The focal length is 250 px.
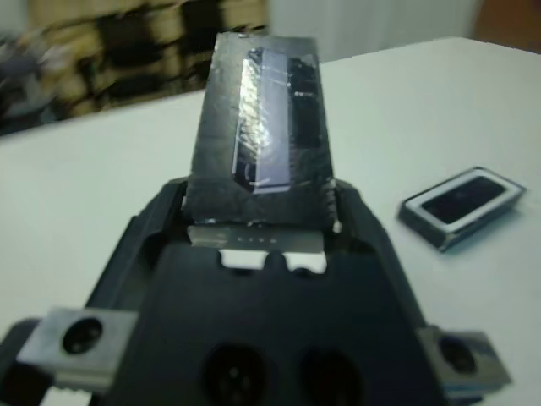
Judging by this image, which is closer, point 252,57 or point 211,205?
point 211,205

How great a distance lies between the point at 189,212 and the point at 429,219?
0.730 ft

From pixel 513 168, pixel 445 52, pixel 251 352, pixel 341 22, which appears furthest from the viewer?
pixel 341 22

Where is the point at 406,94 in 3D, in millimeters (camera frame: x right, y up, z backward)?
(263, 196, -440)

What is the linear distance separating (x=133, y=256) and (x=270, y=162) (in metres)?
0.057

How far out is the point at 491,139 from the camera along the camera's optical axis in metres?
0.334

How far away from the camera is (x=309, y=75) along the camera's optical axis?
122 mm

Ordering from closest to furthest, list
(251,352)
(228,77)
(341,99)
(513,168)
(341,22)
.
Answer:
(251,352), (228,77), (513,168), (341,99), (341,22)

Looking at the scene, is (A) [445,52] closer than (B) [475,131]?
No

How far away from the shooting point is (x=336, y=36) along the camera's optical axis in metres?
2.090

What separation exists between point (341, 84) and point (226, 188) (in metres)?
0.491

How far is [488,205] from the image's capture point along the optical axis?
0.226m

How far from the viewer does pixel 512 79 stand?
0.474 meters

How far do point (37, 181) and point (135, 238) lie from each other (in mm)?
356

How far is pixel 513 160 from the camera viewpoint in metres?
0.302

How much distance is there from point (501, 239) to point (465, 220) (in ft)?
0.153

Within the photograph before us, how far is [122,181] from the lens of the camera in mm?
313

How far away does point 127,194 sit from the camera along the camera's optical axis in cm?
29.5

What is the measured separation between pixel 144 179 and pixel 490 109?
21.17 inches

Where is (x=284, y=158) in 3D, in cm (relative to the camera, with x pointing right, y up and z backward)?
(1.0, 1.8, -9.8)

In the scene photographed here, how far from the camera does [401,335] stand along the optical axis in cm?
4.5

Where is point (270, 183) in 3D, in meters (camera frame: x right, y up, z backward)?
(0.004, 0.008, -0.093)

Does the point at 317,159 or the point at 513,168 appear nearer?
the point at 317,159
